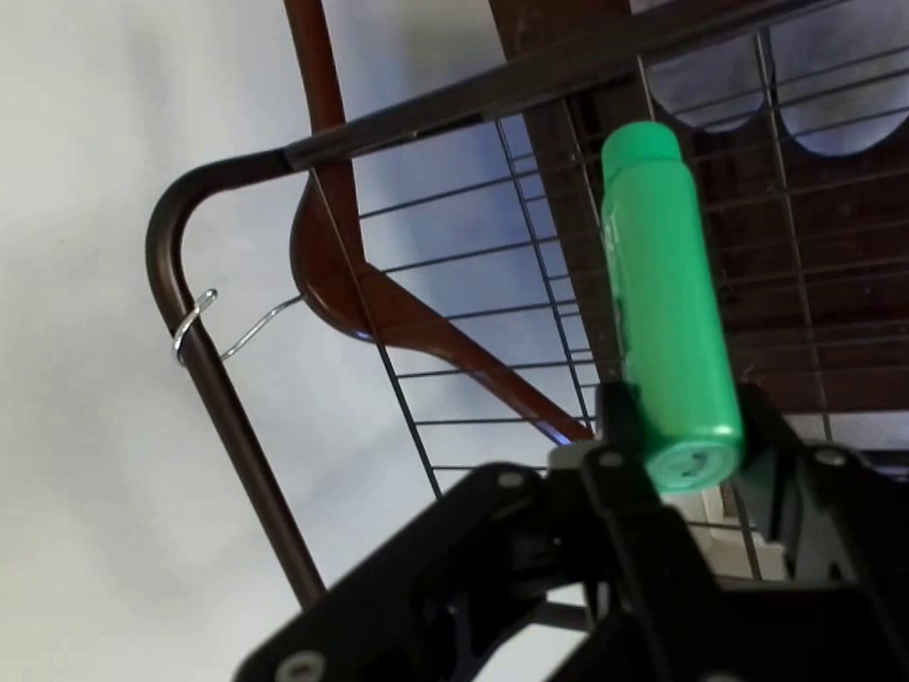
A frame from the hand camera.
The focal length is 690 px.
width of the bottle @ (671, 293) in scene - 2.4 cm
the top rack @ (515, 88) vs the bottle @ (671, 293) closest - the bottle
